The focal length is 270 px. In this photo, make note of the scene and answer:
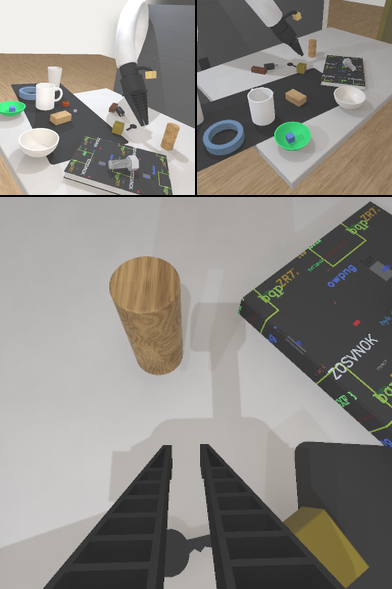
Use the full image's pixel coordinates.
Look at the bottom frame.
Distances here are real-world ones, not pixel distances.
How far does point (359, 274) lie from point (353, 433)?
12.7cm

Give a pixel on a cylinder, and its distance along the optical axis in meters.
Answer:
[150, 311], 0.137 meters

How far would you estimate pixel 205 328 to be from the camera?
225 millimetres

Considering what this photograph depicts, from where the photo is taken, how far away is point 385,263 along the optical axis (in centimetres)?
22.8

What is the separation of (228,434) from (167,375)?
2.50 inches

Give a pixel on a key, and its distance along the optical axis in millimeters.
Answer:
[181, 550], 167 millimeters

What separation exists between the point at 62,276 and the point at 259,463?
22.8 centimetres

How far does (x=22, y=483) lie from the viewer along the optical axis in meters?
0.181

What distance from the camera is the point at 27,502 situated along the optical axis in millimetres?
177

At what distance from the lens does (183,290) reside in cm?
23.8

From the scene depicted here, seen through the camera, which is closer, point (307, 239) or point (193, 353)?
point (193, 353)

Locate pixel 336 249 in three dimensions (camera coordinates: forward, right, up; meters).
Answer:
(0.232, 0.116, 0.119)

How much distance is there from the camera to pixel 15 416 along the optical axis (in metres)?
0.196

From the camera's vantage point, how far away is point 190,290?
0.781 ft

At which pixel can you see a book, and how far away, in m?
[365, 333], 0.205 m

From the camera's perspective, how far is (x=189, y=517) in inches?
6.96

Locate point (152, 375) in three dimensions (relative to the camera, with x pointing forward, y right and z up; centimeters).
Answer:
(21.0, -3.4, 1.3)

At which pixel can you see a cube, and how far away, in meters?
(327, 543), 0.145 meters

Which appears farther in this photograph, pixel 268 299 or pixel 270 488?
pixel 268 299

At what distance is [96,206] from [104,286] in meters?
0.101

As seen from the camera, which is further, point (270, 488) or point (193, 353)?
point (193, 353)
